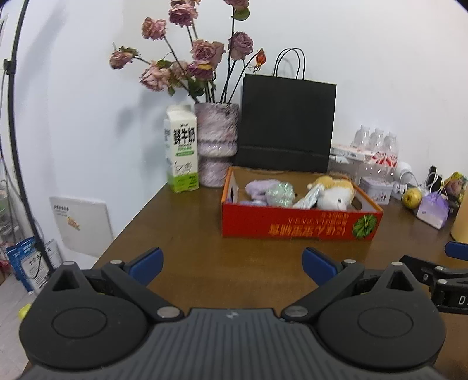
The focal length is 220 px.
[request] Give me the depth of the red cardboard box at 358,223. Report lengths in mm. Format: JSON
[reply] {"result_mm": 380}
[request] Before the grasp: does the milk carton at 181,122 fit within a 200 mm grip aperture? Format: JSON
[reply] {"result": true}
